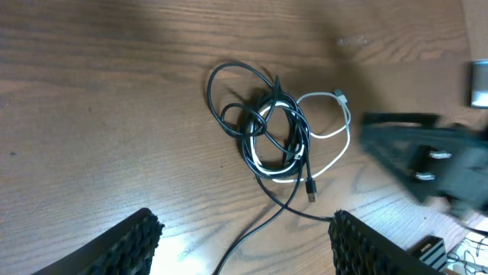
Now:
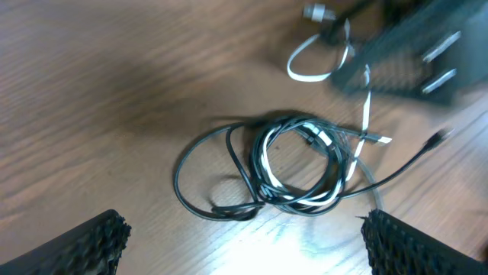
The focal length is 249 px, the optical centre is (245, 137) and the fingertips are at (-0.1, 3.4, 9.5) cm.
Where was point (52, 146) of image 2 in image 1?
[40, 52]
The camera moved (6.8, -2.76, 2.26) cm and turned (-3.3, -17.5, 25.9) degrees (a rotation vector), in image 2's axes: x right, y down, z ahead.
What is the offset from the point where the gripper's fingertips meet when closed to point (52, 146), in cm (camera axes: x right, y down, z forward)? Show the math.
Same point in image 1: (40, 52)
Lens distortion: small
Without the rotation = (40, 52) rotated by (3.3, 17.5, -25.9) degrees = (126, 120)
Parallax in x = 126 − 52 = 74 px
Pixels from centre = 126 − 245 = -119 px
Depth = (focal length × move right − pixels from centre × move ahead) / parallax = (249 × 6.8 − (-119) × 2.26) / 74 = (1693.2 − (-268.94)) / 74 = 1962.14 / 74 = 26.5 cm
Right of the camera ≈ -21.0 cm
Down from the camera ≈ 1.0 cm
Offset = (right, down, depth) − fingertips = (-21.0, 1.0, 26.5) − (-0.1, 3.4, 9.5) = (-20.9, -2.4, 17.0) cm
Between the fingers? no
